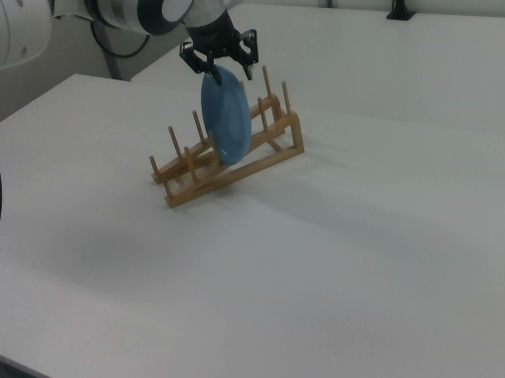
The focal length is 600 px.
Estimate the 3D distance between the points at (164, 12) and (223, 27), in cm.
16.8
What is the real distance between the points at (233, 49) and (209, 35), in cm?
7.2
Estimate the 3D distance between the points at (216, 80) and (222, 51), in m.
0.09
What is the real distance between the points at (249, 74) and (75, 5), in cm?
34.3
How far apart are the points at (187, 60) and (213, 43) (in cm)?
8.6
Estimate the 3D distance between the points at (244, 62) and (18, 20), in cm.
48.4
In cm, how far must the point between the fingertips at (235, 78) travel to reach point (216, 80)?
3.7
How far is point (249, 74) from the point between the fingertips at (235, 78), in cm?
3.7
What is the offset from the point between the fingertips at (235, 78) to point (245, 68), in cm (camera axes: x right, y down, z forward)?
2.3, -1.4, -3.6
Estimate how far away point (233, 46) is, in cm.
104.6
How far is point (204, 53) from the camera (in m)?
1.05
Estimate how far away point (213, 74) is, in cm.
110.2
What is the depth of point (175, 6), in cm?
84.8
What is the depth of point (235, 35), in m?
1.03
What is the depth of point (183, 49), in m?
1.06
